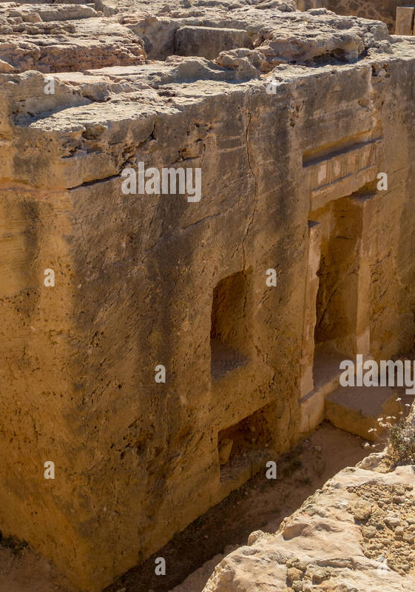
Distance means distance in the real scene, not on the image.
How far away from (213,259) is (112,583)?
2126 mm

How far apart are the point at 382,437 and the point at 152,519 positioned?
7.20 feet

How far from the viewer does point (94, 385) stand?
5.13 metres

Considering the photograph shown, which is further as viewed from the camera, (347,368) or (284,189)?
(347,368)

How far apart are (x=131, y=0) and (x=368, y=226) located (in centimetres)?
302

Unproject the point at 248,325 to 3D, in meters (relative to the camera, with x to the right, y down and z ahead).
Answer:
(0.30, 0.21, 6.40)

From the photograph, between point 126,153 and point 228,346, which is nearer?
point 126,153

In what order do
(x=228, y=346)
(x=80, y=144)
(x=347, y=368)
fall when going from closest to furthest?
(x=80, y=144) → (x=228, y=346) → (x=347, y=368)

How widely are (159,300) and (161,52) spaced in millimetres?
2533

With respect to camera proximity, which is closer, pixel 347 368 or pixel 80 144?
pixel 80 144

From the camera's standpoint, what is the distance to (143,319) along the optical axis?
5.34 m

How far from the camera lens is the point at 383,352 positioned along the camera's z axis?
27.4ft

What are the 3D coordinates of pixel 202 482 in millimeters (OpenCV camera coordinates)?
(-40, 1294, 6242)

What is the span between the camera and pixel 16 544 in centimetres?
573

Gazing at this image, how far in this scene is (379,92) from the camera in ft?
23.8

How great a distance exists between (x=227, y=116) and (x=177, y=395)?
1838 millimetres

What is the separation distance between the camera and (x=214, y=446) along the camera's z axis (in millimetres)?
6304

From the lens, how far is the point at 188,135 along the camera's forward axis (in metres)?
5.31

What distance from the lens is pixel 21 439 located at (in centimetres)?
544

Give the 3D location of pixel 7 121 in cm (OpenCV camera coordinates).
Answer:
(-111, -96, 475)

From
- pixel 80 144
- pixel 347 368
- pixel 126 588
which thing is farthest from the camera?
pixel 347 368

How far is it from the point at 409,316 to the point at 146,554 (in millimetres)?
3990

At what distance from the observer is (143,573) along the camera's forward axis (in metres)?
5.73
